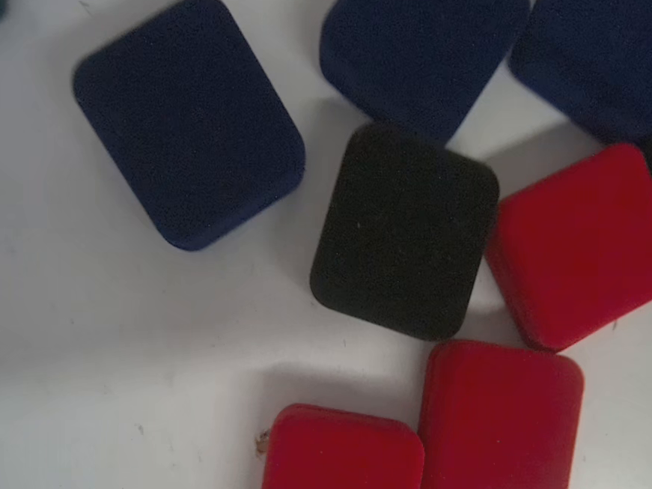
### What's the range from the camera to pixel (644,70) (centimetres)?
19.8 centimetres

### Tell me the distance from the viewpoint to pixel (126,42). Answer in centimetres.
18.3 centimetres

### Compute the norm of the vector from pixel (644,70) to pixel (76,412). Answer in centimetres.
24.3 centimetres

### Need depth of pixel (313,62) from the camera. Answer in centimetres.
20.6 centimetres

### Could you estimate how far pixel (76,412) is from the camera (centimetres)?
18.2 centimetres

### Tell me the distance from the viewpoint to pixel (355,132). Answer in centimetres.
18.4 centimetres

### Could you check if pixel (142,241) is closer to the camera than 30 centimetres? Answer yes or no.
Yes

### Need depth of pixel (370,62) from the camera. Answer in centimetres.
19.3 centimetres

